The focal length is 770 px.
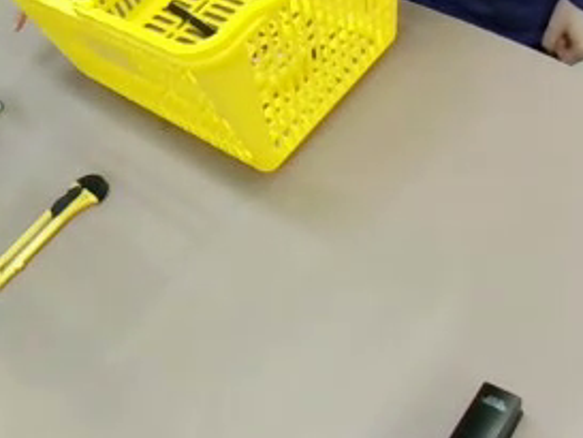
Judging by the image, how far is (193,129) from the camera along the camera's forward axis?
670mm

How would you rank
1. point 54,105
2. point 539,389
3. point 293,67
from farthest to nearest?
point 54,105 → point 293,67 → point 539,389

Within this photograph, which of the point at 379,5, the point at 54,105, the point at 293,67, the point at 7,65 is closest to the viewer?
the point at 293,67

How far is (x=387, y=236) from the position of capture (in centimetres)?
60.5

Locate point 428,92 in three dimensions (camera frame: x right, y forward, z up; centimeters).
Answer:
(12.2, 67.4, 11.0)

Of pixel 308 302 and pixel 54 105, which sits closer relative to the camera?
pixel 308 302

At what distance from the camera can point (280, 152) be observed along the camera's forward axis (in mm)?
639

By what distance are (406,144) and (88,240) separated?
0.290 metres

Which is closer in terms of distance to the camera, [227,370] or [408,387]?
[408,387]

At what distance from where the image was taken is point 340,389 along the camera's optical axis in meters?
0.543

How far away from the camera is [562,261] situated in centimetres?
55.8

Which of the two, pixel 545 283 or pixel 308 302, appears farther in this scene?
pixel 308 302

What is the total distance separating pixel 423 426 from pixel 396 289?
109 mm

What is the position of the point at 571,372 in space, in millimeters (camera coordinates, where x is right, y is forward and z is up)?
(196, 510, -104)

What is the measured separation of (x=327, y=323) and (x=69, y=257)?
9.72 inches

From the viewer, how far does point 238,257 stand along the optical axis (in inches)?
24.69

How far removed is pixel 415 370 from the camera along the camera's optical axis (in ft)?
1.767

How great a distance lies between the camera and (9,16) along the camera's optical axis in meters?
0.909

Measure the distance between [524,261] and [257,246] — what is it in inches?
8.35

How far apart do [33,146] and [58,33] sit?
13.0 centimetres

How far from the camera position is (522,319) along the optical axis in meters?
0.540

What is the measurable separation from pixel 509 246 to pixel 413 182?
98 millimetres

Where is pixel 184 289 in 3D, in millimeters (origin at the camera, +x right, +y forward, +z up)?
(-86, 621, -57)
